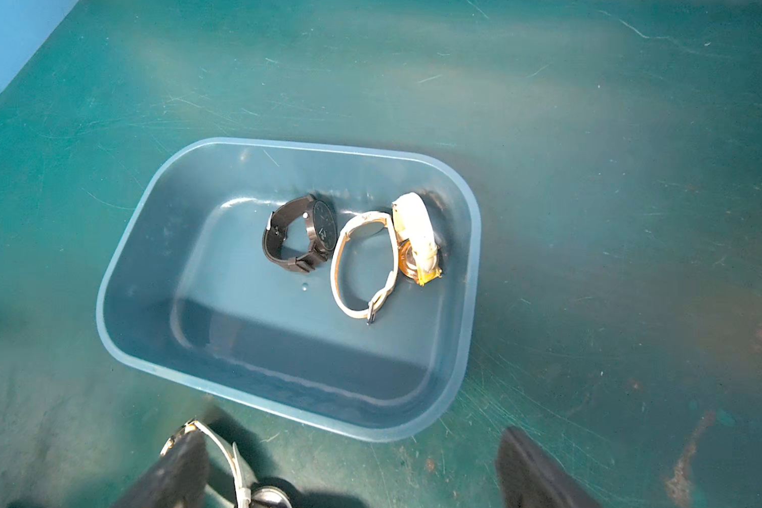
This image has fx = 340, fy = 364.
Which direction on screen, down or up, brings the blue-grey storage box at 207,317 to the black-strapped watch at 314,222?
Up

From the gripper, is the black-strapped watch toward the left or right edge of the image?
Left

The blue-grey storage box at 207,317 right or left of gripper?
Left

